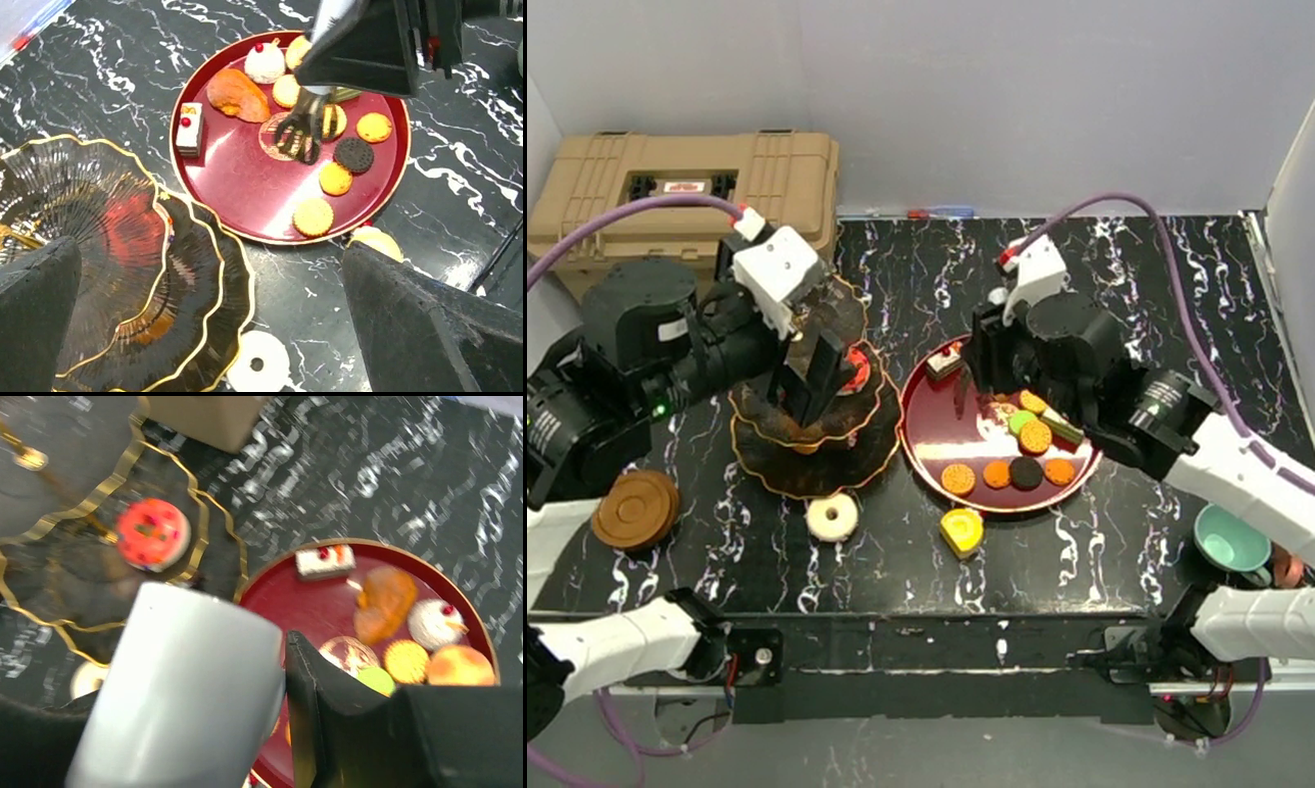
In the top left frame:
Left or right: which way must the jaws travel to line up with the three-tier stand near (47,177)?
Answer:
The answer is left.
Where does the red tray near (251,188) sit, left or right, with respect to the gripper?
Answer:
Right, no doubt.
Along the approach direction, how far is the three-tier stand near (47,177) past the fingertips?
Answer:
13.3 centimeters from the fingertips.
